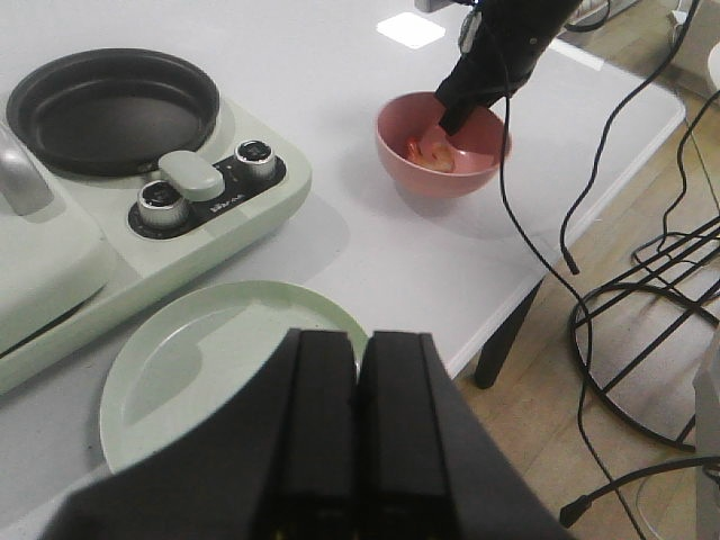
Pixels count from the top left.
(1) Which is nearest the camera out of pixel column 145, row 25 and pixel column 45, row 433?
Solution: pixel column 45, row 433
(2) Depth of pixel column 475, row 230 from the viewer? Roughly is fine.
Solution: around 535 millimetres
(3) What's the z-distance of pixel column 613, row 437 from the camera? Roughly is fine.
Solution: around 1277 millimetres
(4) Give me the range from the camera to pixel column 261, row 308. Roughly is fine.
Solution: around 434 millimetres
(5) Is it pixel column 244, row 421 or pixel column 592, row 519 that's farther from the camera?
Solution: pixel column 592, row 519
